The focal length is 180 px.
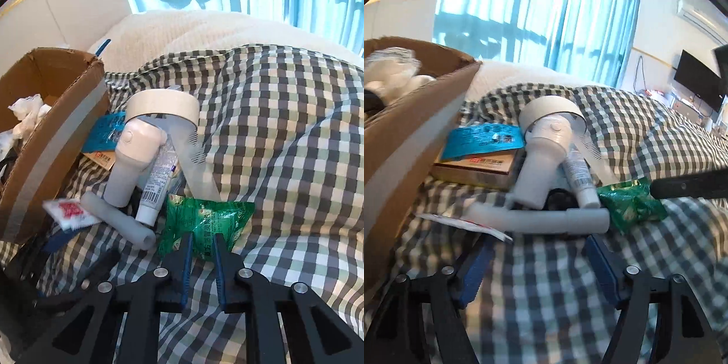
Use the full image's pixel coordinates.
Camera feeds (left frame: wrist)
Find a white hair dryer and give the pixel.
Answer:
(134, 158)

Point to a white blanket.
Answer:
[202,28]

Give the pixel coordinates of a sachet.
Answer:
(68, 212)

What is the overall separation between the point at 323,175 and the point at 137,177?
0.161 m

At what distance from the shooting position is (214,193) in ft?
0.574

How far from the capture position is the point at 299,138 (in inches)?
5.31

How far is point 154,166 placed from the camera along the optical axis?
0.574 feet

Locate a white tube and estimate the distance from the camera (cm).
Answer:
[156,185], 17.1 cm

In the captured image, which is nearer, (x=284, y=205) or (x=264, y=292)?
(x=264, y=292)

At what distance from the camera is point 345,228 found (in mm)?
93

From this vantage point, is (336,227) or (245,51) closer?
(336,227)

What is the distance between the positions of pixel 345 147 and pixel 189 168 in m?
0.145

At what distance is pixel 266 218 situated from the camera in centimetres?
13.5

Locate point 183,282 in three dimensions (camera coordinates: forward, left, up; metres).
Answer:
(0.071, 0.001, -0.044)

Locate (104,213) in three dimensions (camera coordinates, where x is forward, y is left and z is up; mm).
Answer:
(171, 79, -31)

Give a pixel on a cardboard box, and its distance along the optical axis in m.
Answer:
[51,146], 0.184 m

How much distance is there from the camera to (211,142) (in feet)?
0.601

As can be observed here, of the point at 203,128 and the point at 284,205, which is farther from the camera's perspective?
the point at 203,128

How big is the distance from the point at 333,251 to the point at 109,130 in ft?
0.898

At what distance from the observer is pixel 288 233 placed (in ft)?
0.408

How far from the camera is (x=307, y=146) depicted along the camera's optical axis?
0.121m

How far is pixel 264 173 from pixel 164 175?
0.305 ft

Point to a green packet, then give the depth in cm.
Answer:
[205, 220], 12.7 cm
